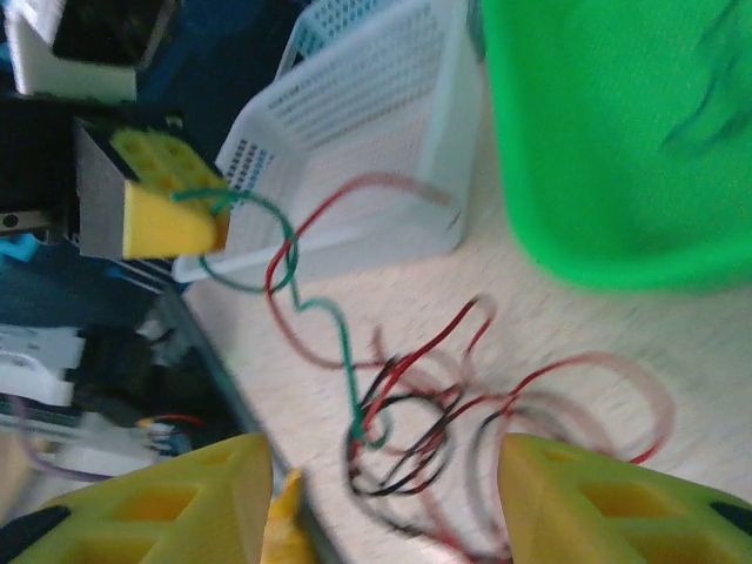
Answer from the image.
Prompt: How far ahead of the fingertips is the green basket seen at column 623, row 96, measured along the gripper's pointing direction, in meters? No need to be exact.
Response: 0.30 meters

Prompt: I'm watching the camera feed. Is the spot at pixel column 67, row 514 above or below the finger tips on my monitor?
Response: below

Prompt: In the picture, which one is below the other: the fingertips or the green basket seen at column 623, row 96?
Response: the fingertips

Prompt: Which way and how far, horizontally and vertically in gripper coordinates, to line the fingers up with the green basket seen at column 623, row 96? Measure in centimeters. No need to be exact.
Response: 18 centimeters to the right / 5 centimeters up

